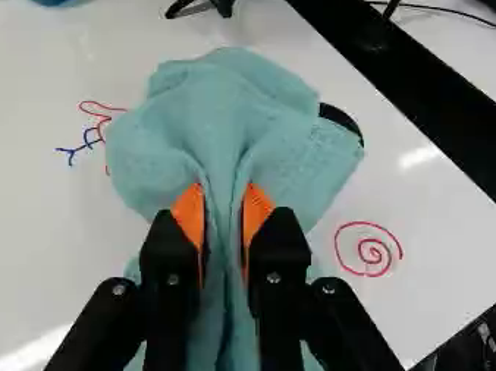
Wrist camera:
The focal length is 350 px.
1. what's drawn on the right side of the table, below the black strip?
It's a red spiral drawn on the white surface.
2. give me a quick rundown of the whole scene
A black gripper with orange finger pads is over a bunched teal cloth on a glossy white surface. There are red and blue marker drawings on either side of the cloth, and part of a dark object sticks out from under its right edge. A wide black strip runs diagonally across the upper right.
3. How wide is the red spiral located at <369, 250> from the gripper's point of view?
Somewhere near 5.6 centimeters.
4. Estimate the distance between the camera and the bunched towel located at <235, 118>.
Roughly 19.2 centimeters.
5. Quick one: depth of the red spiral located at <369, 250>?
It's roughly 28.3 centimeters from the lens.
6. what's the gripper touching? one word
Cloth
